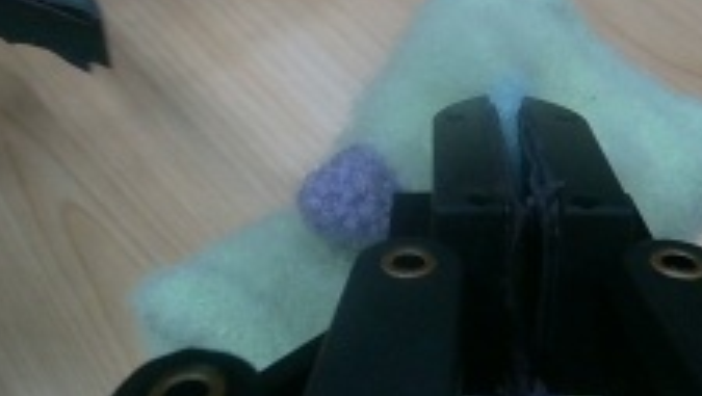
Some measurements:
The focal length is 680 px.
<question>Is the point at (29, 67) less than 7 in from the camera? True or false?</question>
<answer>False.</answer>
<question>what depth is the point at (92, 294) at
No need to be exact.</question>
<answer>About 9 in.</answer>
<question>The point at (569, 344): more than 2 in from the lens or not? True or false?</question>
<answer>True.</answer>
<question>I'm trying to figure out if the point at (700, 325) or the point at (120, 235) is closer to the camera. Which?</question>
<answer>The point at (700, 325).</answer>
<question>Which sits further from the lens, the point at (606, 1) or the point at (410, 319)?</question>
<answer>The point at (606, 1).</answer>
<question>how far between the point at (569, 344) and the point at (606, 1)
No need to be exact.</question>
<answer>About 10 in.</answer>
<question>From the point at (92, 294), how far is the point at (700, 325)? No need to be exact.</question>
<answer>About 8 in.</answer>
